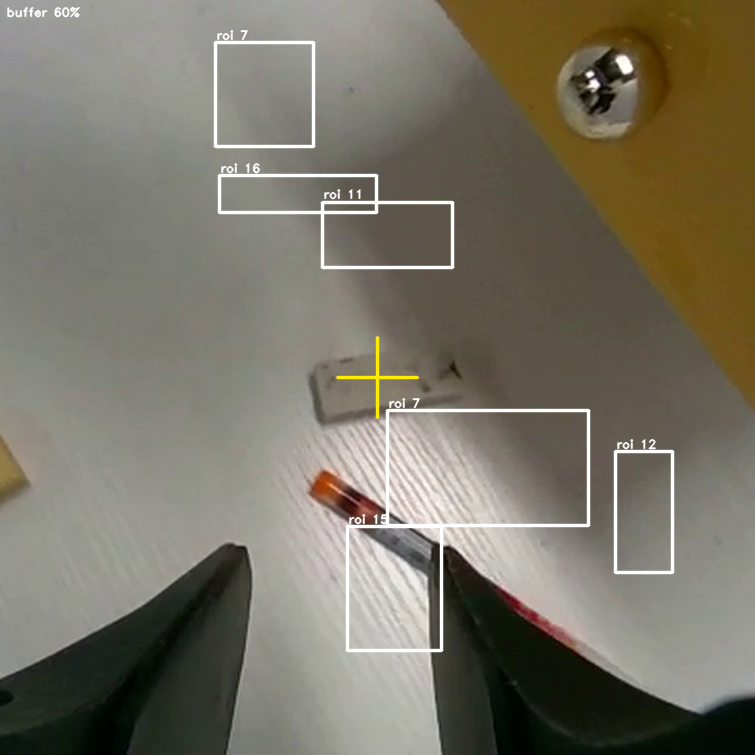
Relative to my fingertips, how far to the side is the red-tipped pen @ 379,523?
Right by 0.009 m.
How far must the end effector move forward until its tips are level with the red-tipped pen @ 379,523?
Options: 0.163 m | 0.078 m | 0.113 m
0.078 m
